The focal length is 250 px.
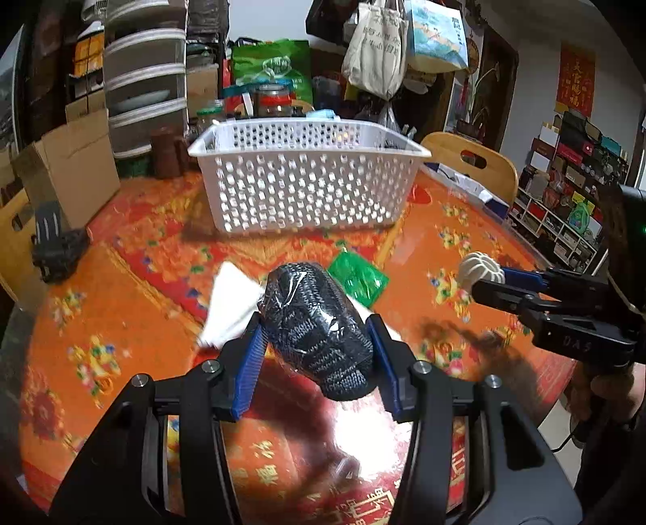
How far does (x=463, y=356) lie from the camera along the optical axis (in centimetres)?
20.0

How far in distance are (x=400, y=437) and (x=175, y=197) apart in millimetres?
487

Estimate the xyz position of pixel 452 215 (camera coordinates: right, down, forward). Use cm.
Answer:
(26.1, -7.4, 42.2)

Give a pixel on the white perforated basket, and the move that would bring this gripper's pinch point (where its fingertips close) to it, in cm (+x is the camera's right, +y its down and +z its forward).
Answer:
(306, 181), offset (-1.1, -11.6, 14.3)

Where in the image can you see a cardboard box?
(68,161)

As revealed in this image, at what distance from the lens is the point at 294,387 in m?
0.18

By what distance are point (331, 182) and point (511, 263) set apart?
0.32m

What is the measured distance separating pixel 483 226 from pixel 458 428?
38.9 cm

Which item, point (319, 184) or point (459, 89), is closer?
point (319, 184)

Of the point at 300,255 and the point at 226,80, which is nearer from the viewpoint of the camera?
the point at 300,255

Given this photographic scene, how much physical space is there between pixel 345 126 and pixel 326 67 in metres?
1.10

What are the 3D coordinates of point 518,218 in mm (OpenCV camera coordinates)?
(2262, -396, 2073)

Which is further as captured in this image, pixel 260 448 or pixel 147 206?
pixel 147 206

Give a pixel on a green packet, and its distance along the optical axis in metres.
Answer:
[357, 278], 0.259 metres

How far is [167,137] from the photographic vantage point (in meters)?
0.42

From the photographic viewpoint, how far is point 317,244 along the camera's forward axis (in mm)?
321

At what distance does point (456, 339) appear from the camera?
21.6 cm

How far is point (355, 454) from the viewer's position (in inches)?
5.34

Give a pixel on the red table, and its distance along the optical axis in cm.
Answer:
(120, 282), 23.6 cm

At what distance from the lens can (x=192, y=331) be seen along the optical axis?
206mm

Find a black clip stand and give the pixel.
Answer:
(56,246)

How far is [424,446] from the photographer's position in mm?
41
